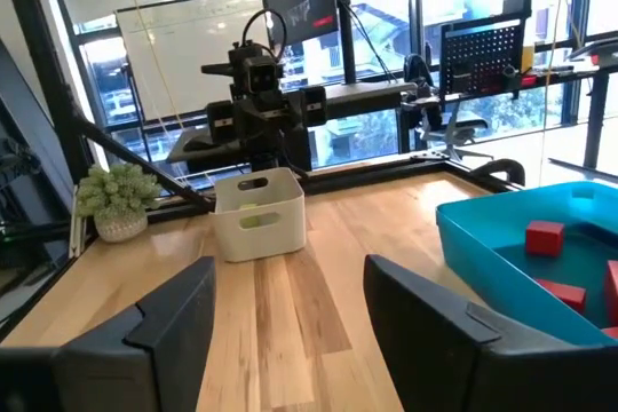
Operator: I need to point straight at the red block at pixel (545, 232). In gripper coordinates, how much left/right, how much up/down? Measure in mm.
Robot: 310 millimetres to the right and 115 millimetres down
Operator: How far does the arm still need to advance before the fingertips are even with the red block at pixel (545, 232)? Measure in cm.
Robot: around 27.9 centimetres
